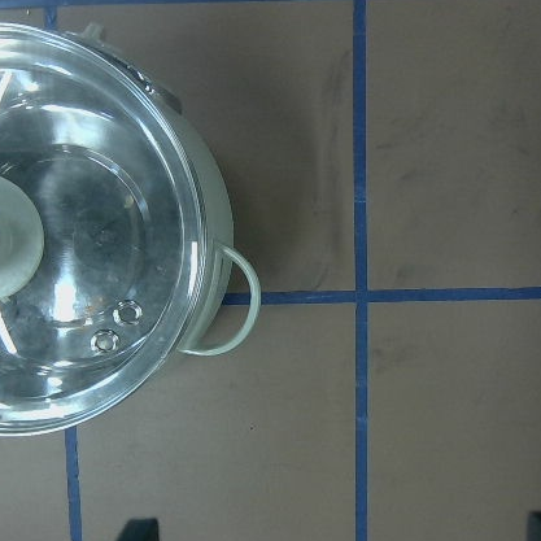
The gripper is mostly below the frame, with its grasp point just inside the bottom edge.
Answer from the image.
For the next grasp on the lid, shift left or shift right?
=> Left
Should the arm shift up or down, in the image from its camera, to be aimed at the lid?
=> Up
